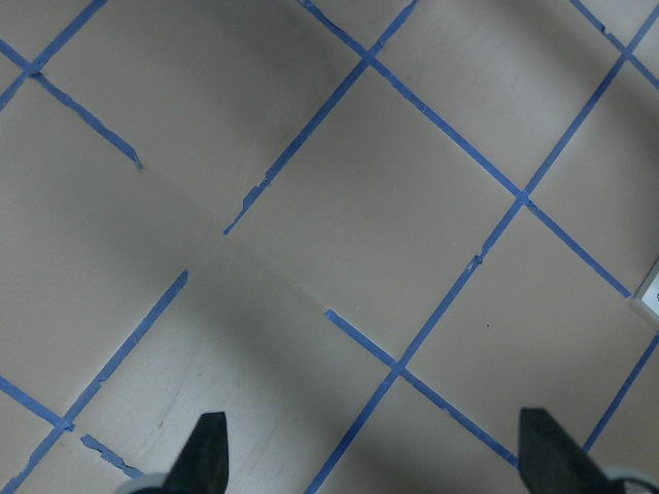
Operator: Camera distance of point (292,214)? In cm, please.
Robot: The camera is 50.4 centimeters from point (292,214).
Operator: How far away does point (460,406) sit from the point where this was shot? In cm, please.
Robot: I'd say 53.4 centimeters.
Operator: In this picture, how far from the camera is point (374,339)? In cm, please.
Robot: Point (374,339) sits about 51.7 centimeters away.
